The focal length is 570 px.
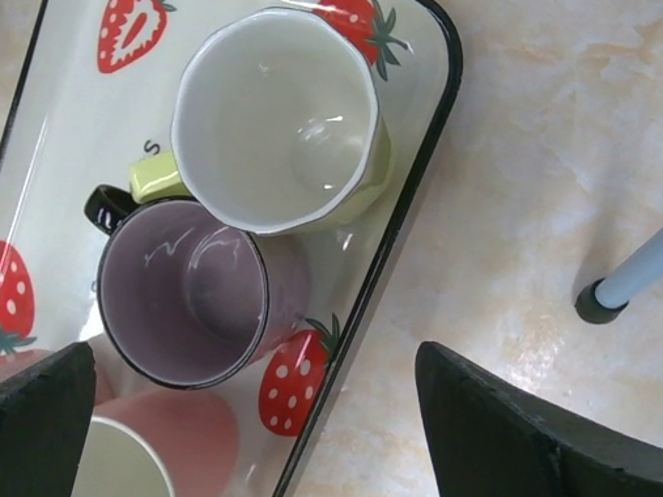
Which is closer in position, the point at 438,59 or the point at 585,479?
the point at 585,479

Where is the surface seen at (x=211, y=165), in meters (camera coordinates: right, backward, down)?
(-0.051, -0.235, -0.035)

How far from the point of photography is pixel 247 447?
33.5 centimetres

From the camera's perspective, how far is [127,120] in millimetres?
354

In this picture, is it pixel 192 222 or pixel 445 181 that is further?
pixel 445 181

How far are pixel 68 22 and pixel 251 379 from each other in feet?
0.854

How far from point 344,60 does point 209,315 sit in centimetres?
17.6

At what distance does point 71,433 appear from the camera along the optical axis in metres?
0.120

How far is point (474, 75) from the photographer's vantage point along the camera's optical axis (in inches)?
12.29

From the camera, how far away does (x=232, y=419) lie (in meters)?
0.332

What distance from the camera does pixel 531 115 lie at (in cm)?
30.6

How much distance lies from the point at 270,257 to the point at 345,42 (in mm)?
97

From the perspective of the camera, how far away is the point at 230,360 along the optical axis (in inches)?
11.09

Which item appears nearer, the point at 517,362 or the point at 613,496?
the point at 613,496

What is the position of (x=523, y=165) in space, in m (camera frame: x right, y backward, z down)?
(0.098, -0.307, -0.043)

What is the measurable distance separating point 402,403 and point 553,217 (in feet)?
0.419

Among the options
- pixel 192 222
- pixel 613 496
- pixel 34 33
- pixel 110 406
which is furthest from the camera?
pixel 34 33

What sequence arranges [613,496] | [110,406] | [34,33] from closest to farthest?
[613,496] → [110,406] → [34,33]

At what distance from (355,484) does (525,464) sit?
0.851 feet

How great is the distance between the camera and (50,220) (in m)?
0.368

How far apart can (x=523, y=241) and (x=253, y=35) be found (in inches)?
6.87

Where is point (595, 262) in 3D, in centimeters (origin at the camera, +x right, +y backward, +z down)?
(13.2, -30.0, 0.7)

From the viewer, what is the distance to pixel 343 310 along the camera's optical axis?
0.322 m
